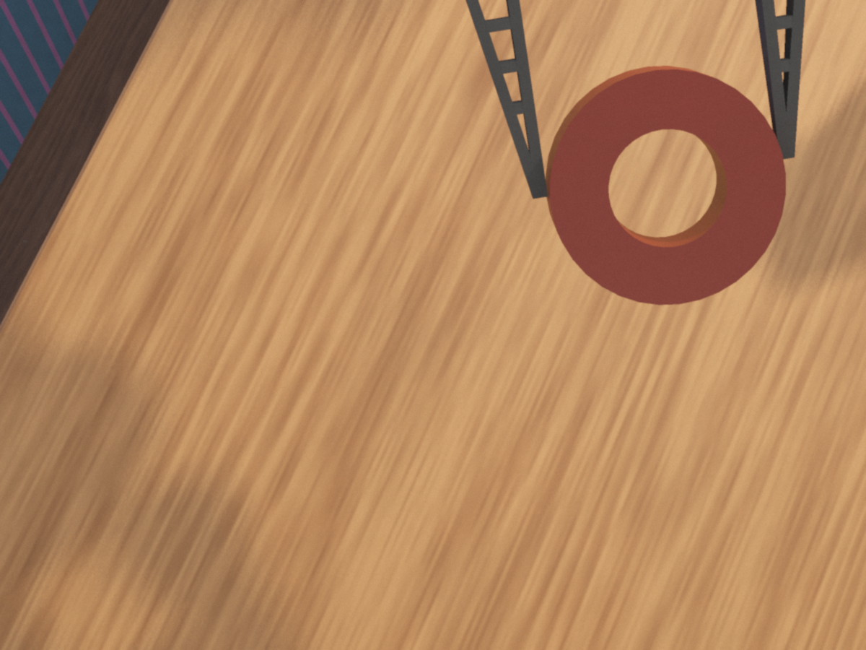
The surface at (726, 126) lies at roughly 487 mm from the camera.
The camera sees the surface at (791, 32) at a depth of 487 mm.
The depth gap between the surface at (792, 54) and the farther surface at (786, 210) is 196 mm.
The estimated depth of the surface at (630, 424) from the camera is 663 mm.
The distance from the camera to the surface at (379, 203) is 684 mm.
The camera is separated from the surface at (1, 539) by 651 mm.
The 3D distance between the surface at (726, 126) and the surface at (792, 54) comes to 27 mm.
